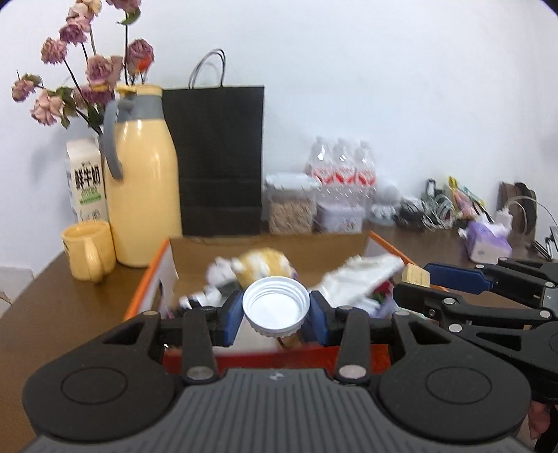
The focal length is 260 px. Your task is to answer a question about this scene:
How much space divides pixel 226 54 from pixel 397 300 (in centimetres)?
64.3

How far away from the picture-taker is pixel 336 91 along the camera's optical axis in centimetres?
60.6

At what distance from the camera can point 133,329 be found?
0.083m

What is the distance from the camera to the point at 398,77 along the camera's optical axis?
61.1 cm

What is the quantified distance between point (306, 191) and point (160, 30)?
22.30 inches

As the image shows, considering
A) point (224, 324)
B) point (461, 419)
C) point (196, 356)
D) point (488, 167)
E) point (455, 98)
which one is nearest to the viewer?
point (461, 419)

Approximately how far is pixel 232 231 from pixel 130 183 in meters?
0.260

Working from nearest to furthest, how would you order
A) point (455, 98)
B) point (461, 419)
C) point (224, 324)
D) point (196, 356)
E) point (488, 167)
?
point (461, 419) < point (196, 356) < point (224, 324) < point (455, 98) < point (488, 167)

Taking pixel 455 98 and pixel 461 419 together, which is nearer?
pixel 461 419

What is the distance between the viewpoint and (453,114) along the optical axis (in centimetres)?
67.4

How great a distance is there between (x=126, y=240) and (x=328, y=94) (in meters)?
0.584

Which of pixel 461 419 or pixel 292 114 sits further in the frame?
pixel 292 114

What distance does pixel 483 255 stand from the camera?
455mm

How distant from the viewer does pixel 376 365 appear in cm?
20.0

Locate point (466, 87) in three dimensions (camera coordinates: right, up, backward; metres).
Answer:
(0.687, 0.530, -0.644)

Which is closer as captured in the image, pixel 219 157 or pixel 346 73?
pixel 219 157

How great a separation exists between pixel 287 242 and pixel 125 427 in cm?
36.7

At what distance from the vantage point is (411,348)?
0.217 feet

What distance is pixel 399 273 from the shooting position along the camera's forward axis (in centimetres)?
33.2

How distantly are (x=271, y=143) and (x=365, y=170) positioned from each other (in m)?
0.256

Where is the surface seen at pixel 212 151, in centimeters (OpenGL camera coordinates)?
(-13.4, 17.1, -51.2)

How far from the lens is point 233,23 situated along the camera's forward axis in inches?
19.40

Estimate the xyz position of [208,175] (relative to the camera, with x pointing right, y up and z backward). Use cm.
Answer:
(-14.4, 12.1, -52.8)
